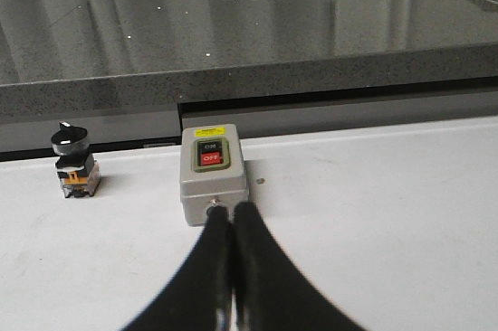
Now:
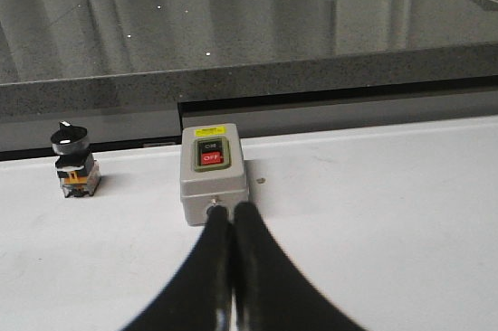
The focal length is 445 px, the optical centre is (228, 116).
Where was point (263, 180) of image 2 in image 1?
[263, 180]
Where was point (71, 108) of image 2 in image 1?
[72, 109]
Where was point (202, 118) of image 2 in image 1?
[202, 119]
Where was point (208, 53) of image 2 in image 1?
[208, 54]
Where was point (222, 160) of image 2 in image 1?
[221, 160]
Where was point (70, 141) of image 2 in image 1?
[70, 142]
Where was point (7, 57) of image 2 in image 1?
[8, 58]
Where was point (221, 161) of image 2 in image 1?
[221, 161]
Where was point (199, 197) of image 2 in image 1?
[199, 197]
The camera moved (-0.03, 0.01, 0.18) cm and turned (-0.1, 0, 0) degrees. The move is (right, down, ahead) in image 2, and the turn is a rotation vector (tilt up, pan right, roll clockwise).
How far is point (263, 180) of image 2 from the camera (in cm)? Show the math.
Match in image 1: (263, 180)
Lens distortion: small
With the camera's turn undone = (263, 180) rotated by (0.1, 0, 0) degrees = (263, 179)
Shift in y = 179 - 180 = -1 px, too small to triangulate
Depth ~ 45.9 cm
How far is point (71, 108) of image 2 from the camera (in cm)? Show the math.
Match in image 1: (72, 109)
Lens distortion: small
With the camera's turn undone = (72, 109) rotated by (0.1, 0, 0) degrees = (72, 108)
Shift in x = 72 - 71 = 1 px, too small to triangulate
Depth ~ 50.5 cm
